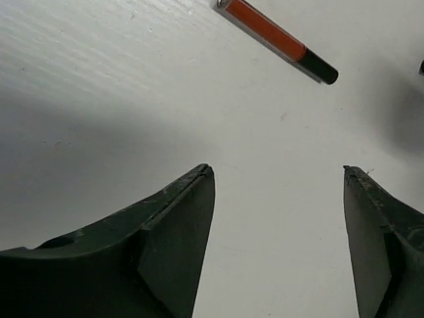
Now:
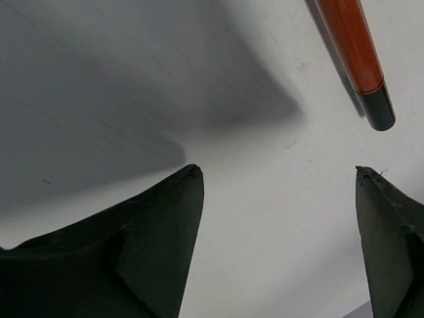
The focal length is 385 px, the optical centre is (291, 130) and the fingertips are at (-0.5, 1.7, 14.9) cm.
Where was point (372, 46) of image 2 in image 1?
[282, 30]
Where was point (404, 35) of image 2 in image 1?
[306, 20]
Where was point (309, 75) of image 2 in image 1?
[263, 65]
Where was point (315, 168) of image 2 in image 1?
[313, 132]
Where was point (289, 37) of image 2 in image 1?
[237, 46]
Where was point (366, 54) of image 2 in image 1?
[281, 35]
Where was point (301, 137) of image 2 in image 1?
[287, 109]
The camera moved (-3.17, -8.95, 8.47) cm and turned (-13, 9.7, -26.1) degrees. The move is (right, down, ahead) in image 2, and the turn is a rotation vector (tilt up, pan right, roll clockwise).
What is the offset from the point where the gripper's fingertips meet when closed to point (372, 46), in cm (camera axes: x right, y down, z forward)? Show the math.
Match in image 1: (282, 30)
Lens distortion: small
Without the rotation = (282, 30) rotated by (13, -9.7, 26.1) degrees = (285, -78)
Parallax in y = -78 - 46 = -124 px
Pixels from centre = -78 - 130 = -208 px
Depth = (focal length * move down - pixels from centre * move ahead) / parallax = (385 * (-8.95) - (-208) * 8.47) / (-124) = (-3445.75 - (-1761.76)) / (-124) = -1683.99 / (-124) = 13.6 cm
Right of the camera = (x - centre x) * depth / focal length = (372 - 291) * 13.6 / 385 = 2.9 cm
Down from the camera = (y - centre y) * depth / focal length = (46 - 130) * 13.6 / 385 = -3.0 cm
From the fingertips = (right, down, depth) - fingertips = (2.9, -3.0, 13.6) - (-0.5, 1.7, 14.9) = (3.4, -4.7, -1.3) cm
Would the fingertips close on that exact spot? no
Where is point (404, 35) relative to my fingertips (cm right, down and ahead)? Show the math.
Match in image 1: (306, 20)
Lens distortion: small
Without the rotation = (306, 20) rotated by (13, -9.7, 26.1) degrees = (313, -74)
Parallax in y = -74 - 35 = -109 px
Pixels from centre = -74 - 130 = -204 px
Depth = (focal length * move down - pixels from centre * move ahead) / parallax = (385 * (-8.95) - (-204) * 8.47) / (-109) = (-3445.75 - (-1727.88)) / (-109) = -1717.87 / (-109) = 15.8 cm
Right of the camera = (x - centre x) * depth / focal length = (404 - 291) * 15.8 / 385 = 4.6 cm
Down from the camera = (y - centre y) * depth / focal length = (35 - 130) * 15.8 / 385 = -3.9 cm
From the fingertips = (right, down, depth) - fingertips = (4.6, -3.9, 15.8) - (-0.5, 1.7, 14.9) = (5.1, -5.6, 0.9) cm
Would the fingertips close on that exact spot? no
